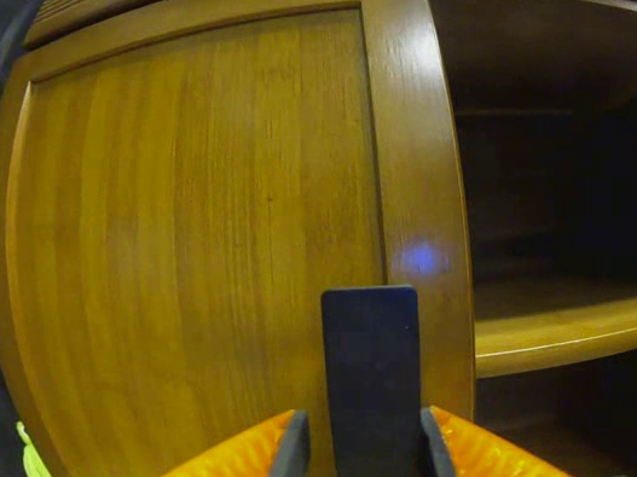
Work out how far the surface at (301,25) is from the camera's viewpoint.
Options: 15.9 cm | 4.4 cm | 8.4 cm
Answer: 15.9 cm
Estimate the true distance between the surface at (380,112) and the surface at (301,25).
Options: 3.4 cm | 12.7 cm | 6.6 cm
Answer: 6.6 cm
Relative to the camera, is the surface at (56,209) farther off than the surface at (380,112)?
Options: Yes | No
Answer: Yes
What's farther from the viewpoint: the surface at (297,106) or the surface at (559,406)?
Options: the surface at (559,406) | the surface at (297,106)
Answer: the surface at (559,406)
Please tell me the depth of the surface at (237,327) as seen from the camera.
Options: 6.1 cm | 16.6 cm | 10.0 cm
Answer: 16.6 cm
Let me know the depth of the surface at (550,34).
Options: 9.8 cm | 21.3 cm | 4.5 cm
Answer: 21.3 cm
